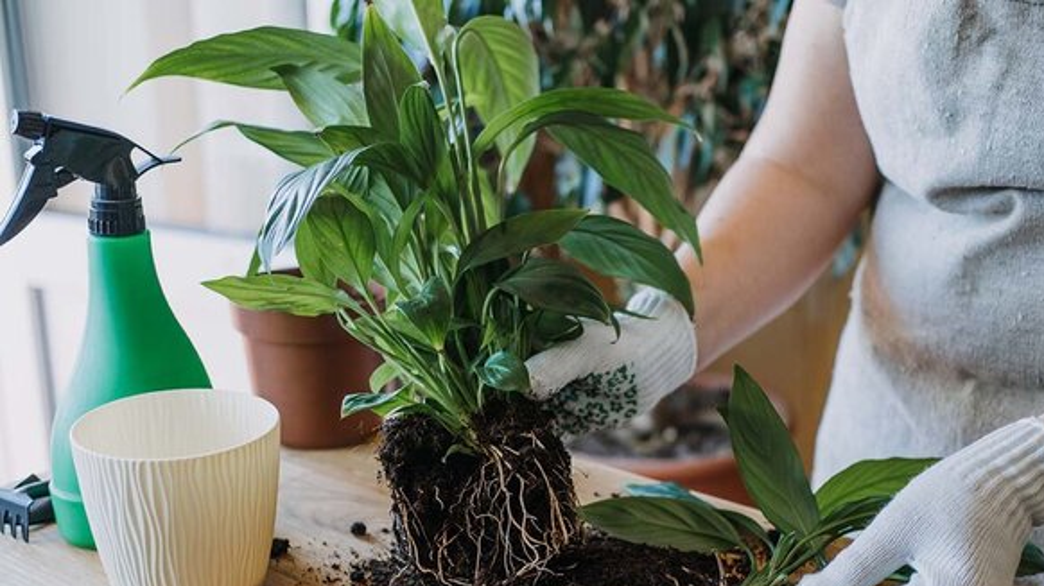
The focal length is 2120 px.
### width of the exposed root at (478, 499) in m? Number only.
0.11

### How far apart are the white plastic plant pot at (182, 499) and the exposed root at (478, 499) in real space, point to point in m? Number only.
0.18

